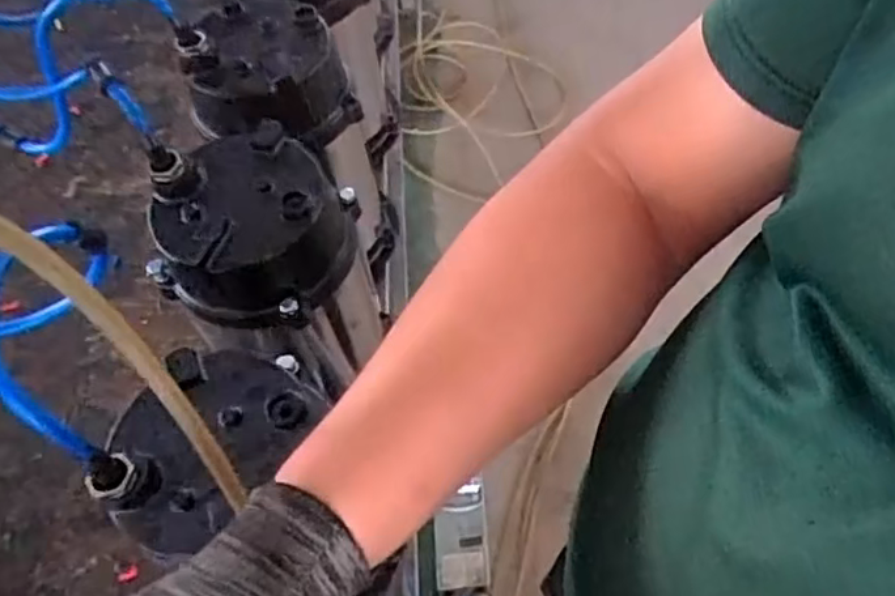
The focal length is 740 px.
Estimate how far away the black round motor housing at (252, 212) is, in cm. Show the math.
Edge pixels: (148, 224), (355, 224)
Physical size ≈ 13.9 cm
Apparent size = 355 - 148 = 207 px
Distance from the camera = focal length · physical size / apparent size = 740 · 13.9 / 207 = 49.7 cm
